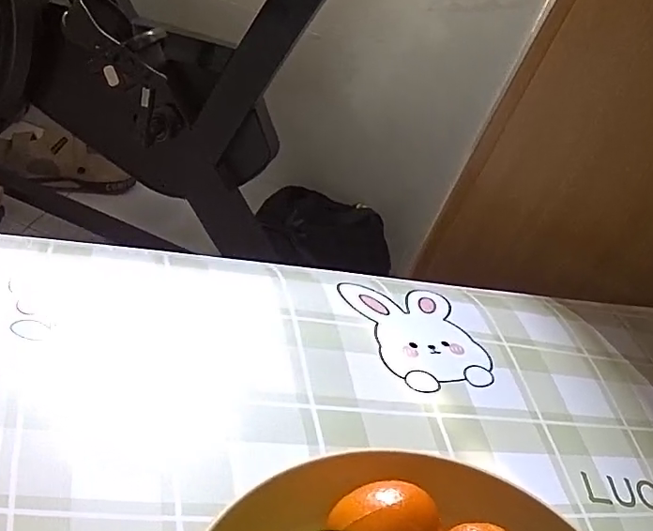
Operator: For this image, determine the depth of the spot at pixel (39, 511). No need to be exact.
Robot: 23 centimeters
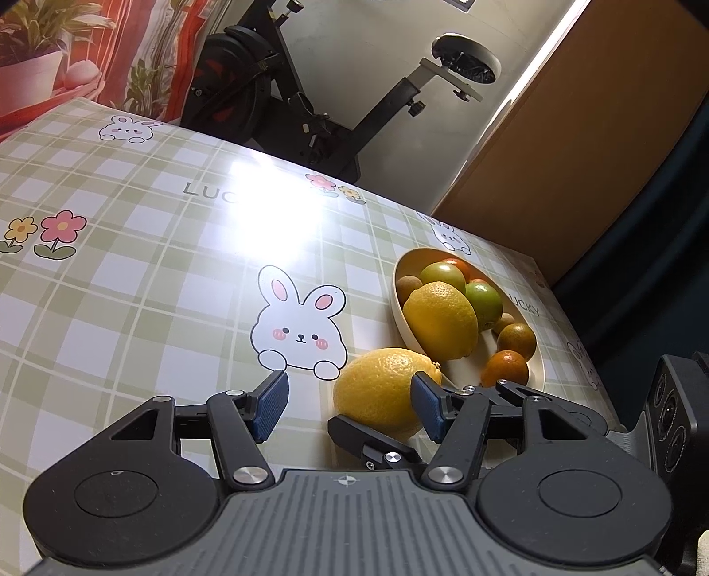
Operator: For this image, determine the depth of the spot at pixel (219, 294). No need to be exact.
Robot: 21 centimeters
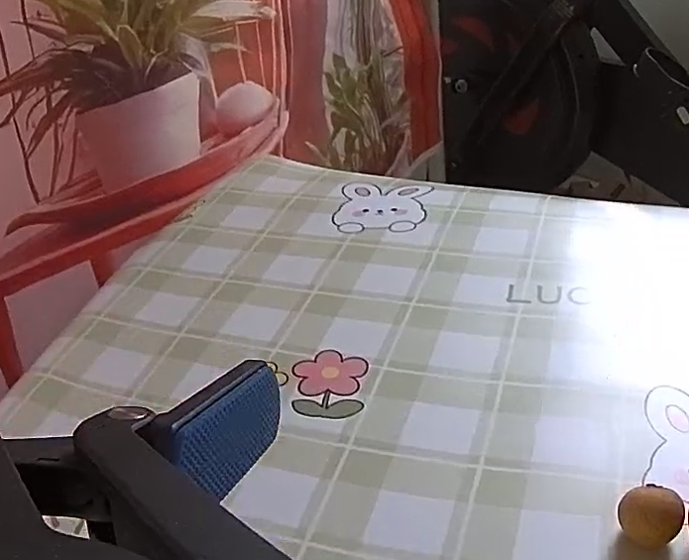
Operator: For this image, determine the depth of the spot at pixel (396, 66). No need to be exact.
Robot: 113 centimeters
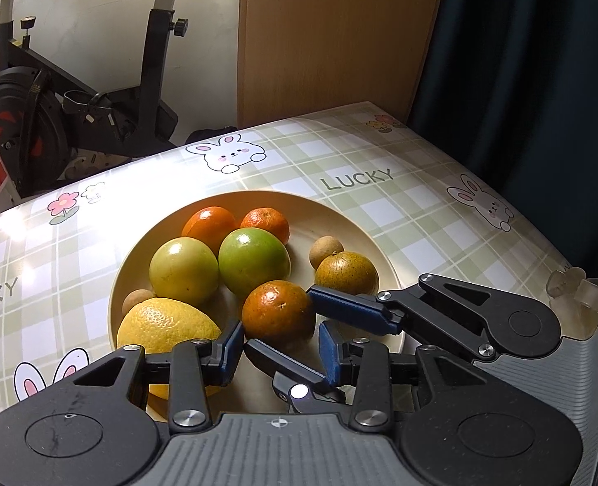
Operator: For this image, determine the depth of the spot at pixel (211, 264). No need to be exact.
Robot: 18 centimeters
